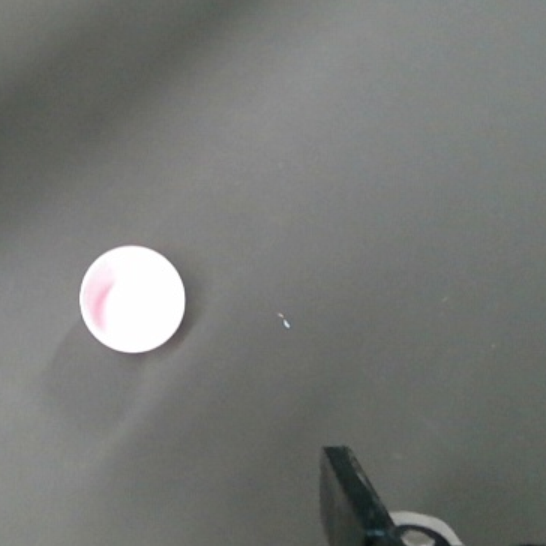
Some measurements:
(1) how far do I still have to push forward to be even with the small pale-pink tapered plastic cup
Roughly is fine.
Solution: 0.29 m
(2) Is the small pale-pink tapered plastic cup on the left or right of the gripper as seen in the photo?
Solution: left
